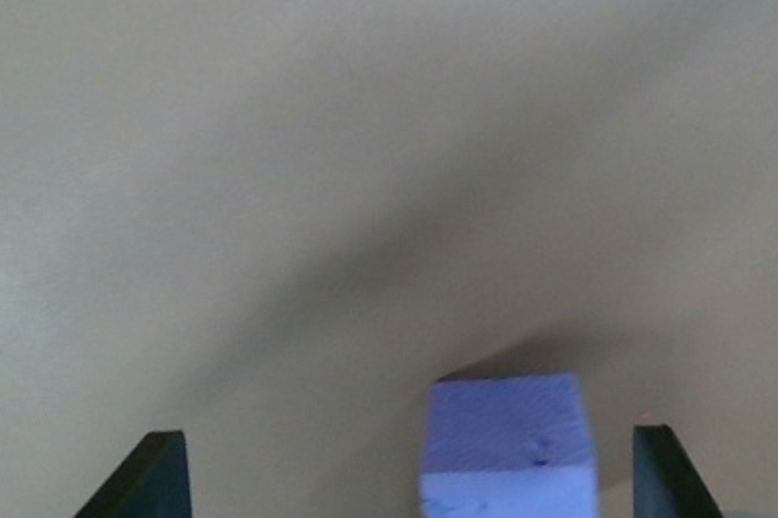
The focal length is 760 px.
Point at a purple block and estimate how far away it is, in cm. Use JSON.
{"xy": [507, 489], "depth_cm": 25.6}
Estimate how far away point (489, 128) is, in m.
0.285
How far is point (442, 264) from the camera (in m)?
0.298
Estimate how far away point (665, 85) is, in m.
0.281
